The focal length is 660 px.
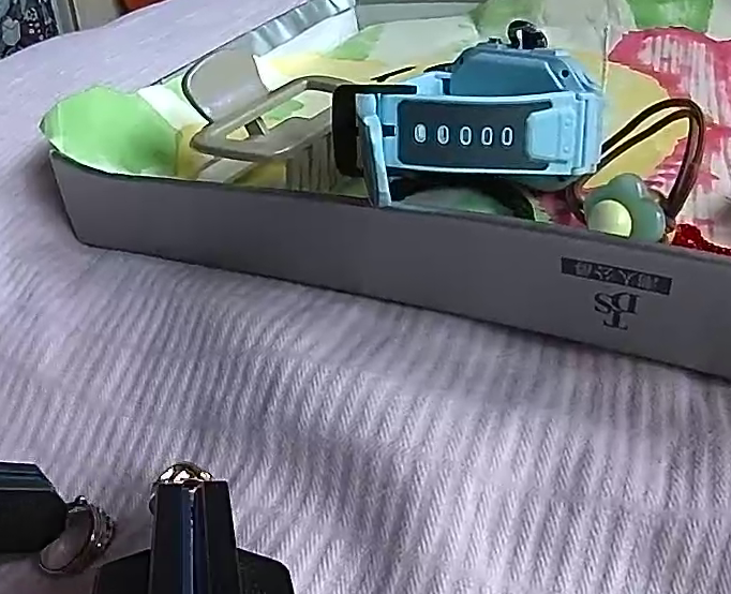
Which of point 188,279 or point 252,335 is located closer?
point 252,335

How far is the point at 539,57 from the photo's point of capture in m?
0.18

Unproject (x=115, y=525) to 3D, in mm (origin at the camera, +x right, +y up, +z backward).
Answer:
(-55, -52, -134)

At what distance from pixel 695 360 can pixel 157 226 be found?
147 millimetres

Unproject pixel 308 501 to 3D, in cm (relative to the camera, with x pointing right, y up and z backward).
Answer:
(-1.1, -4.1, -12.9)

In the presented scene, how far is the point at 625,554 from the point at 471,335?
0.06 meters

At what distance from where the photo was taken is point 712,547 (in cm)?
10.4

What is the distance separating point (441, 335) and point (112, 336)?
9.1cm

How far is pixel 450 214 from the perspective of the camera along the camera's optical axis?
0.446ft

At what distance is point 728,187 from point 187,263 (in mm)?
177

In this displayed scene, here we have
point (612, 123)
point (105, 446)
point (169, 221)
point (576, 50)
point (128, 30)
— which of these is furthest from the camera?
point (128, 30)

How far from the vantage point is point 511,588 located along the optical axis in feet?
0.36

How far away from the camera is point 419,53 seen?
1.065 ft

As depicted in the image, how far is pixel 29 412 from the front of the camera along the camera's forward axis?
15.8cm

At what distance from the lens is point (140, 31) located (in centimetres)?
34.4

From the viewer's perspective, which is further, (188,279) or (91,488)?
(188,279)

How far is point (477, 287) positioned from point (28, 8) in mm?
1210

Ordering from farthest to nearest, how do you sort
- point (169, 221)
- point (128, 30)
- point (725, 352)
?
point (128, 30)
point (169, 221)
point (725, 352)

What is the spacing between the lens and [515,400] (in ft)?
0.45

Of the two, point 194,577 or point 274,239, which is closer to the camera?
point 194,577

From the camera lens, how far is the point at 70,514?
0.434 feet

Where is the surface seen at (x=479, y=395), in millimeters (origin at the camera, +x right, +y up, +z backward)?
(25, -20, -138)

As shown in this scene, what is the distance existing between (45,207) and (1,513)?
0.448ft
